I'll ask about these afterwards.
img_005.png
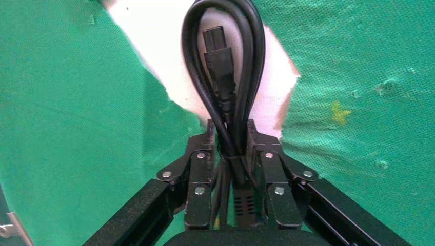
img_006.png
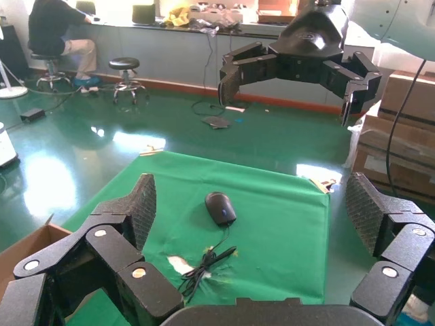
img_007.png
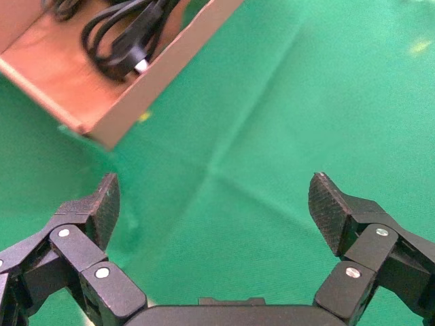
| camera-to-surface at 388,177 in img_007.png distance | 24.1 centimetres |
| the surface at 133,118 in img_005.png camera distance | 19.9 centimetres |
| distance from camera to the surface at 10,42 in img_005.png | 20.7 centimetres |
